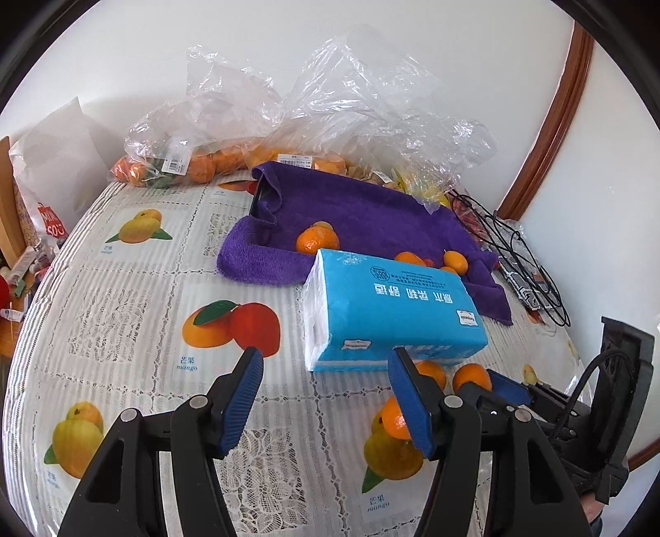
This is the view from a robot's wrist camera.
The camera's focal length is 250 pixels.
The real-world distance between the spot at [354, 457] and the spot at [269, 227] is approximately 24 cm.
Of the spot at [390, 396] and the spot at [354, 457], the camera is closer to the spot at [354, 457].
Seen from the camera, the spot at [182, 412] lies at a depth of 7 cm.
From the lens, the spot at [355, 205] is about 38 cm away.
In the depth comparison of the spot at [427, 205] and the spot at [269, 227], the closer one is the spot at [269, 227].
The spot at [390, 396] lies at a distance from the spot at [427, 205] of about 29 cm.
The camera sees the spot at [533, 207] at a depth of 54 cm.
